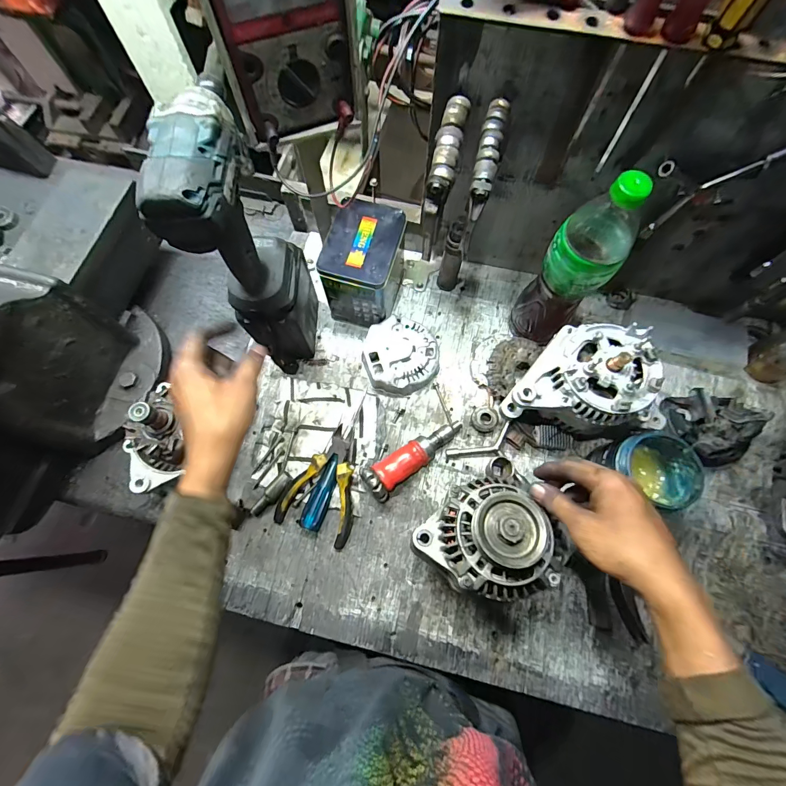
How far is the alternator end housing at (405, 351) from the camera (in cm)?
56.0
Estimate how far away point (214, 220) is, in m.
0.40
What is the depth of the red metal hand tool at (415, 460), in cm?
50.9
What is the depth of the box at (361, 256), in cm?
55.6
